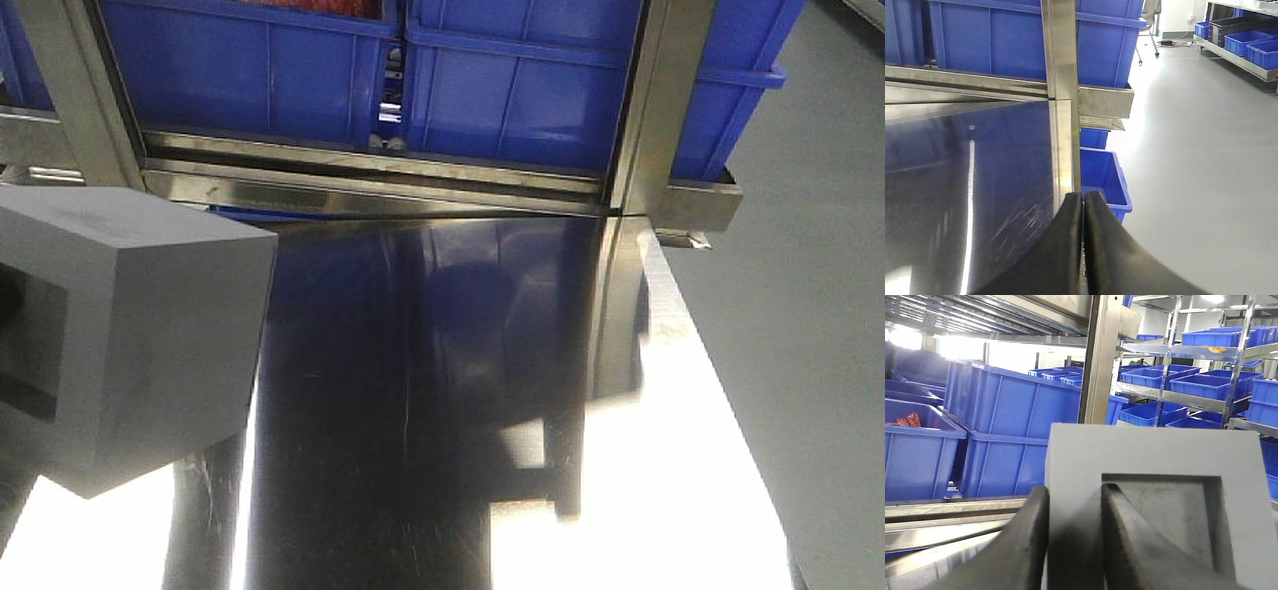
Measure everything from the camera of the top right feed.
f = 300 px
Taking depth into account, the smaller blue bin at (1102, 174) and the spot at pixel (1254, 86) are two hundred forty-four centimetres apart.
By my estimate, the smaller blue bin at (1102, 174) is one hundred twenty-five centimetres from the camera.
From the viewpoint of this photo, the spot at pixel (1130, 168) is one hundred seventy-five centimetres away.
